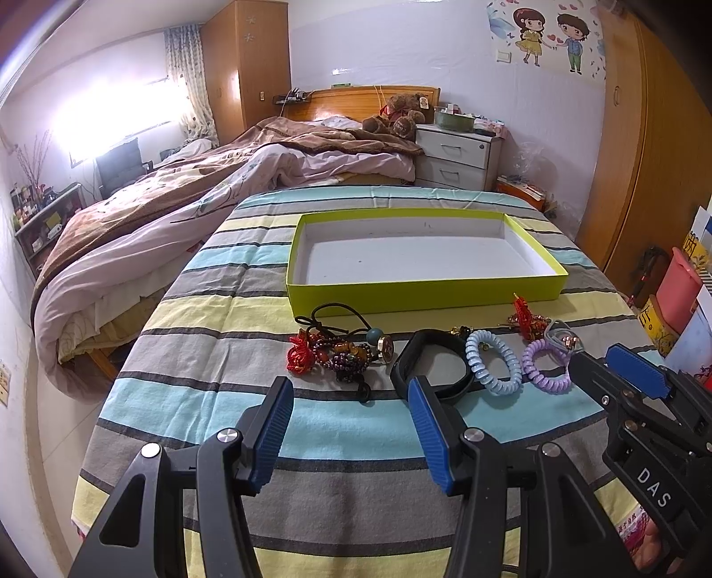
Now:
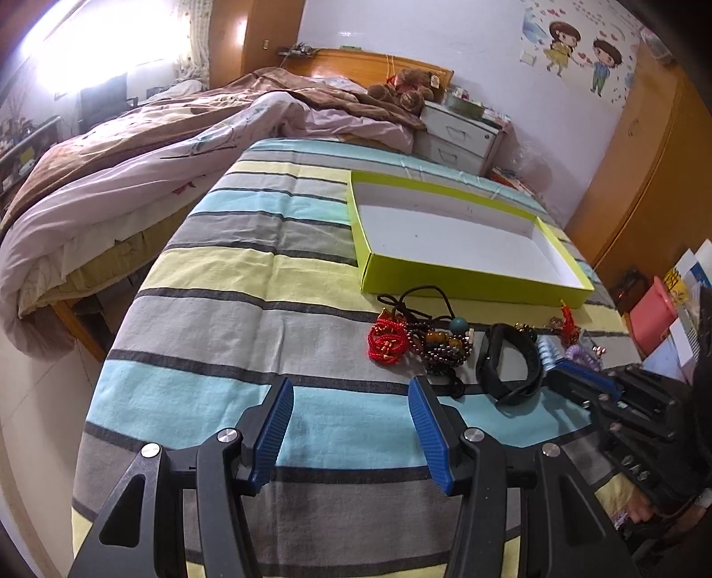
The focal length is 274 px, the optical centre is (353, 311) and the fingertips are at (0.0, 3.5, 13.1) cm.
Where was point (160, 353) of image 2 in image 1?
[147, 372]
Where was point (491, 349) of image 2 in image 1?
[403, 355]
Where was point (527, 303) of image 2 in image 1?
[486, 304]
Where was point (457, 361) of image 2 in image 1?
[358, 368]
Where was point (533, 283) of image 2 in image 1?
[490, 282]
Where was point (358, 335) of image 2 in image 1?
[283, 353]
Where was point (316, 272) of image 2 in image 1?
[260, 307]
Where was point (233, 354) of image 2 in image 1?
[191, 370]
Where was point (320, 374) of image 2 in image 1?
[246, 383]
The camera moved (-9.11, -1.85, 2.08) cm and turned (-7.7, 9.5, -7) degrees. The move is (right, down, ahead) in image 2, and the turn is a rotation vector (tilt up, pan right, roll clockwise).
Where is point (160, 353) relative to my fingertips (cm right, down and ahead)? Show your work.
Same point in image 1: (147, 372)
Lens distortion: too large to triangulate
Estimated depth ~ 13.0 cm
Right of the camera ~ -11.2 cm
Down from the camera ~ 2.5 cm
From the fingertips = (right, down, depth) - fingertips = (-11.2, 2.5, 13.0) - (0.0, 3.5, 13.1) = (-11.2, -1.0, -0.1) cm
Would the fingertips close on that exact spot? no
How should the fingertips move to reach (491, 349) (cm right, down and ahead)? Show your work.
Same point in image 1: (403, 355)
Lens distortion: too large to triangulate
Estimated depth ~ 16.4 cm
Right of the camera ~ 9.2 cm
Down from the camera ~ 2.5 cm
From the fingertips = (right, down, depth) - fingertips = (9.2, 2.5, 16.4) - (0.0, 3.5, 13.1) = (9.2, -1.0, 3.3) cm
Would the fingertips close on that exact spot? no
